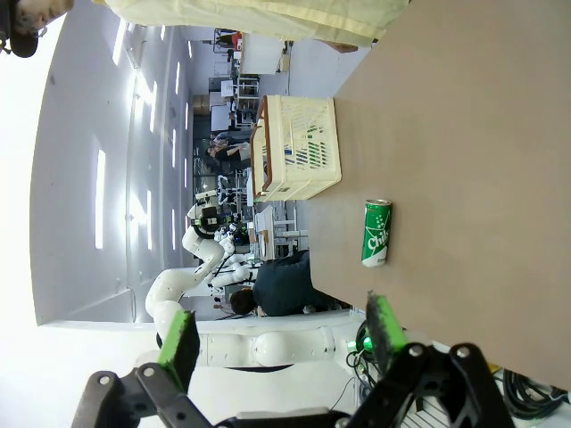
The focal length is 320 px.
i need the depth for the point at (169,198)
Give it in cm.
From the lens, the point at (169,198) is about 484 cm away.
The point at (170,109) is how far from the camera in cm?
The range from the camera to the point at (170,109) is 490 cm.
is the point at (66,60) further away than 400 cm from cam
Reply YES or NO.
NO.
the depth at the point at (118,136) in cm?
In camera coordinates, the point at (118,136) has a depth of 335 cm.
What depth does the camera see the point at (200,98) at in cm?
The point at (200,98) lies at roughly 517 cm from the camera.
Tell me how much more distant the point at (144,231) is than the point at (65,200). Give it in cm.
The front-to-back separation from the point at (65,200) back to the point at (144,231) is 184 cm.
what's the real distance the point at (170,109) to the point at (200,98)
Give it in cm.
The estimated distance from the point at (200,98) to the point at (170,109) is 57 cm.
